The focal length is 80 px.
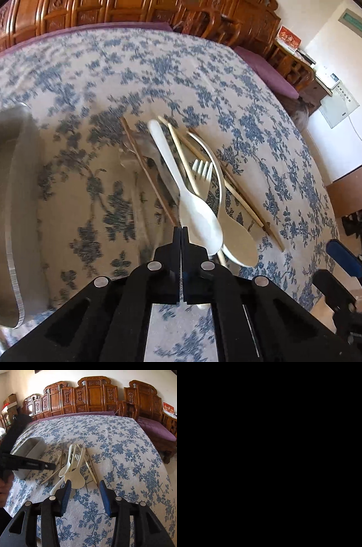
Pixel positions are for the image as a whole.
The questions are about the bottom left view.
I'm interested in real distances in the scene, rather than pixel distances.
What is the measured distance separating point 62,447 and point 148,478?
1.140 ft

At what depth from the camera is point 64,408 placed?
1.228 metres

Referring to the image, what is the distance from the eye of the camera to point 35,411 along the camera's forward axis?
1.320 metres

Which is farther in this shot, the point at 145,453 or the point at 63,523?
the point at 145,453

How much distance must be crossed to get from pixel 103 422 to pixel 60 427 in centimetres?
29.1

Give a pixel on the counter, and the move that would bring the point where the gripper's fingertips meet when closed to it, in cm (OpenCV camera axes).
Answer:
(113, 438), offset (11.8, -13.5, 23.9)

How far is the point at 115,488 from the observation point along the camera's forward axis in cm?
19.9

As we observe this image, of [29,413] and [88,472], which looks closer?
[88,472]

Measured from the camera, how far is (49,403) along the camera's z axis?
1.200 meters

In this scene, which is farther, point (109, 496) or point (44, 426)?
point (44, 426)

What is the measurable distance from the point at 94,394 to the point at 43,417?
1.072 m

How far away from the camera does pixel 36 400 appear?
46.18 inches

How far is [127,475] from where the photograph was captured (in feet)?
0.735

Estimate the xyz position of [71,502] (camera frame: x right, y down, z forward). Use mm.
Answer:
(-41, 107, 182)

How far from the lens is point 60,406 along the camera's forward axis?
3.995 feet

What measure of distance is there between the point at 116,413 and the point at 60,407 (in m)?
0.959

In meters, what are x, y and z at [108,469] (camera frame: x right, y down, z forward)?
(0.060, 0.032, 0.246)

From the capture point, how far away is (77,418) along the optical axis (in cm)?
61.9
